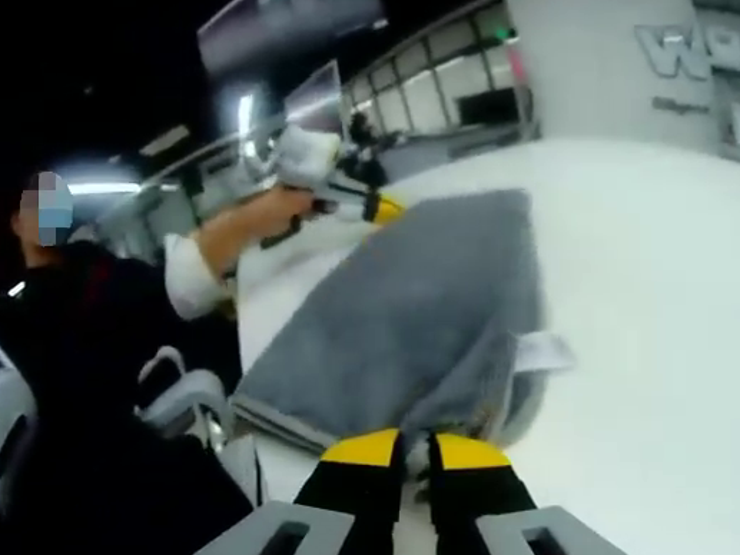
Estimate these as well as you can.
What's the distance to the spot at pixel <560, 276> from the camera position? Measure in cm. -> 21.4 centimeters
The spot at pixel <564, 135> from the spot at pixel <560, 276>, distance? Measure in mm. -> 2835 millimeters
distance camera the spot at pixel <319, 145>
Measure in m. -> 0.348 meters
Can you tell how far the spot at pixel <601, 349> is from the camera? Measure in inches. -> 5.4 inches
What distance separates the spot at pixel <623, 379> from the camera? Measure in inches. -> 4.5 inches
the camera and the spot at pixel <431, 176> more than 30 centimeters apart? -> yes
